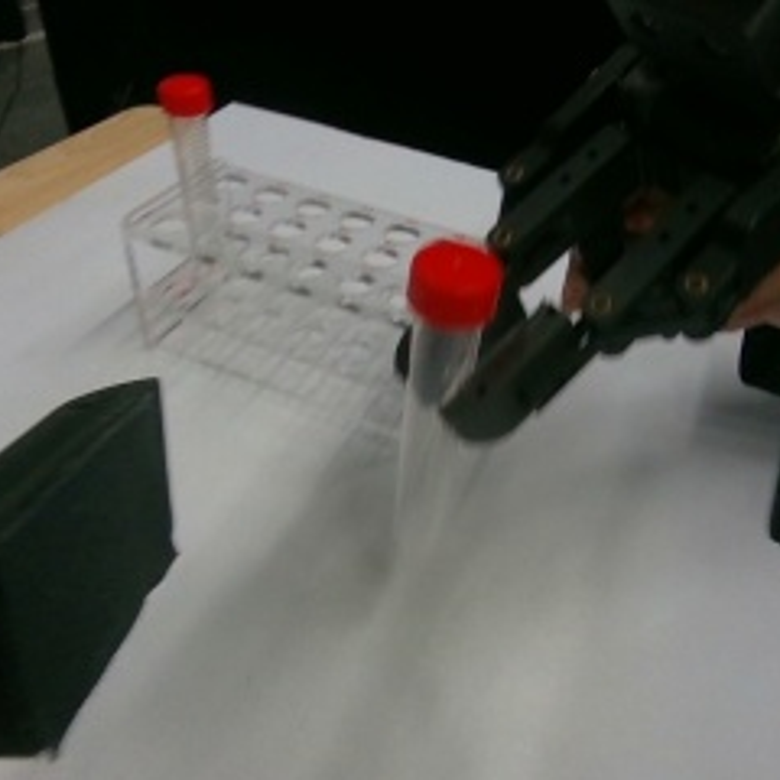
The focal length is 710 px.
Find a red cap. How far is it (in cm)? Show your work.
Position in the image: (456, 268)
Edges: (411, 284), (498, 284)
Apparent span = 498 - 411 = 87 px
Real span ≈ 2.0 cm
Distance from the camera = focal length × real span / apparent span = 710 × 2.0 / 87 = 16.3 cm
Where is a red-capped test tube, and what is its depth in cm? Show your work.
Position in the image: (183, 89)
Edges: (180, 72), (220, 259)
Apparent span = √((220 - 180)² + (259 - 72)²) = 191 px
Real span ≈ 8.2 cm
Distance from the camera = focal length × real span / apparent span = 710 × 8.2 / 191 = 30.5 cm
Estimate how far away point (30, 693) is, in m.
0.07
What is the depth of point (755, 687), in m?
0.26
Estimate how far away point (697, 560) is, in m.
0.30
